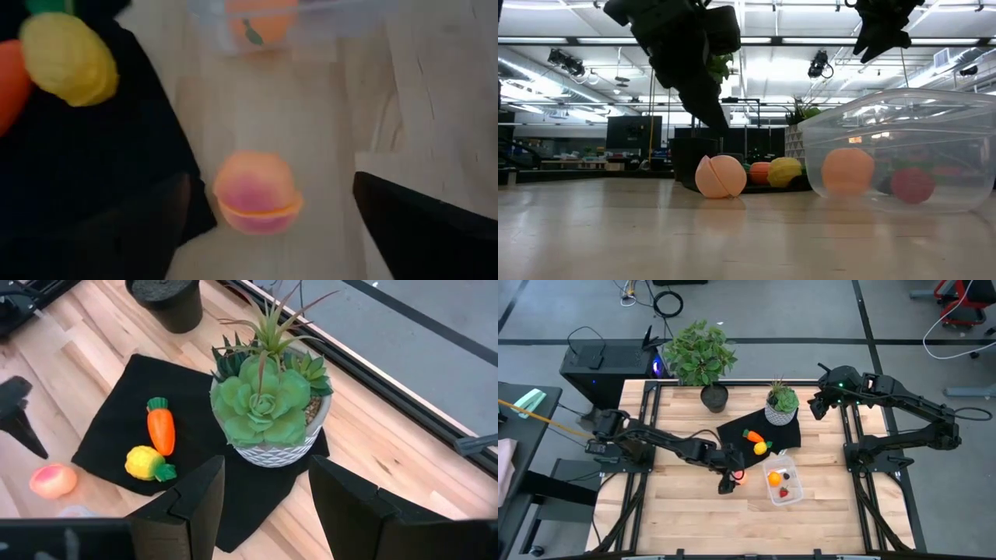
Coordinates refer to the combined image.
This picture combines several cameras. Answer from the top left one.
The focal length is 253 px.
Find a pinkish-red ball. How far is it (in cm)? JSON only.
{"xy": [258, 193], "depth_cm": 15.1}
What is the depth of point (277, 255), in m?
0.18
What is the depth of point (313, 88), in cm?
21.4
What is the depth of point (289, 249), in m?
0.18
